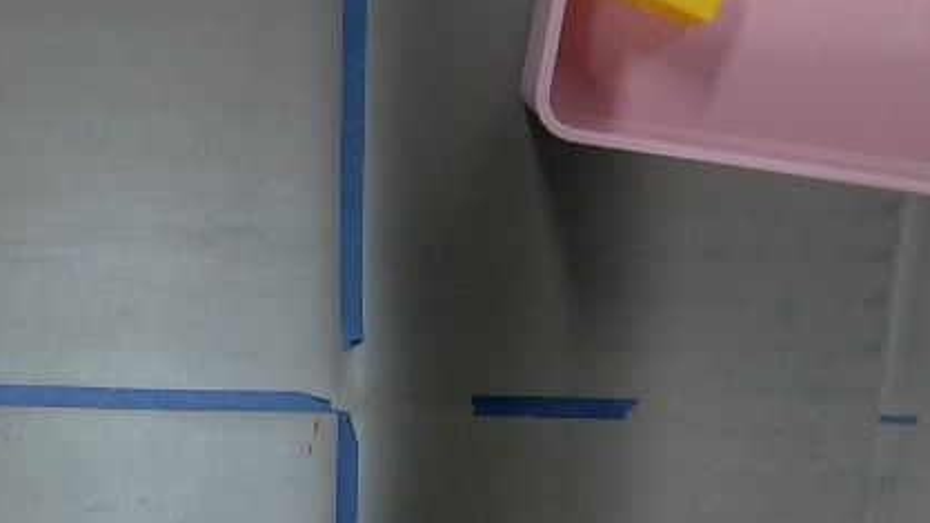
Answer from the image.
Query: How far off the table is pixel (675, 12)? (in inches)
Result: 0.8 in
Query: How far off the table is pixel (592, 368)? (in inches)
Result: 0.0 in
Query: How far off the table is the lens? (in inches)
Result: 17.9 in
